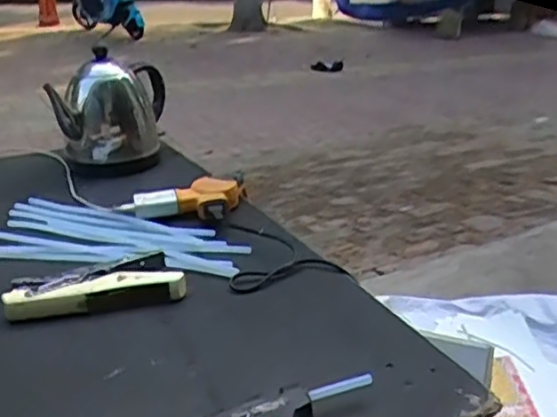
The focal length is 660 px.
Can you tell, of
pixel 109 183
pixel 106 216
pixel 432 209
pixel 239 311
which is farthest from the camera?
pixel 432 209

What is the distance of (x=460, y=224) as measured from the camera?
2.013 meters

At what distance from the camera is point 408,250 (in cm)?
185.0

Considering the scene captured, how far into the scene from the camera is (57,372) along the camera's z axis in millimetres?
552

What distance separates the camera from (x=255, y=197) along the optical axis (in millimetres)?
2684

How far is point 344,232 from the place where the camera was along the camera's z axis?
2.091m

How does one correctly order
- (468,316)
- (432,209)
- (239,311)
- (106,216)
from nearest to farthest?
(239,311)
(106,216)
(468,316)
(432,209)

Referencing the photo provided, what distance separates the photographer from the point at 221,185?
83.8 cm

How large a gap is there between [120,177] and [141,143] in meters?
0.062

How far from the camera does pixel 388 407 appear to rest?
20.27 inches

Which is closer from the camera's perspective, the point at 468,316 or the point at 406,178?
the point at 468,316

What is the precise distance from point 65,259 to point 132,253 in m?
0.074

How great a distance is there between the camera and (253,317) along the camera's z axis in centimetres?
60.9

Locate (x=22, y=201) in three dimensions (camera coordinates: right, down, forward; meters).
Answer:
(-0.338, -0.009, 0.874)

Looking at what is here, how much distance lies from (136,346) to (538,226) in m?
1.786

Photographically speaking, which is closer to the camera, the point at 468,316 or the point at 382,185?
the point at 468,316

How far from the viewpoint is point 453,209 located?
2134 mm

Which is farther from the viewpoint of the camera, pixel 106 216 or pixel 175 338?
pixel 106 216

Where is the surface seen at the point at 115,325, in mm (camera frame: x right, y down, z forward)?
(-151, 108, 609)

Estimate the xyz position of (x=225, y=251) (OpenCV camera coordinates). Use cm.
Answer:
(-6.0, 4.8, 73.5)

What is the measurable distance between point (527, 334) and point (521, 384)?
0.179m

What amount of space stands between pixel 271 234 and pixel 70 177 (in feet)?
1.285

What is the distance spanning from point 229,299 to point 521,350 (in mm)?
924
